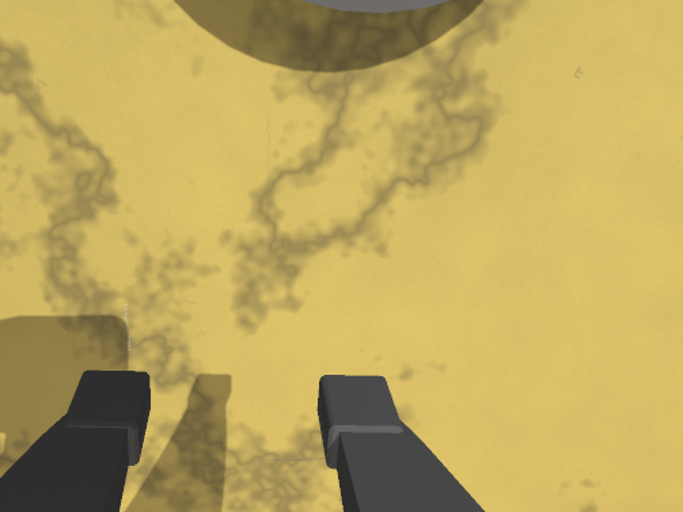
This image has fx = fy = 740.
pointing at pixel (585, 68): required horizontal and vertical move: Right by 9.5 centimeters and up by 3.4 centimeters
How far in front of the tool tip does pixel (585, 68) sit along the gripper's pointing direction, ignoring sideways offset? Approximately 11.5 centimeters
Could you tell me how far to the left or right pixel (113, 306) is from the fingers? Left by 4.0 centimeters
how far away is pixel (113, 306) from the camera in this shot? Approximately 23.4 centimeters
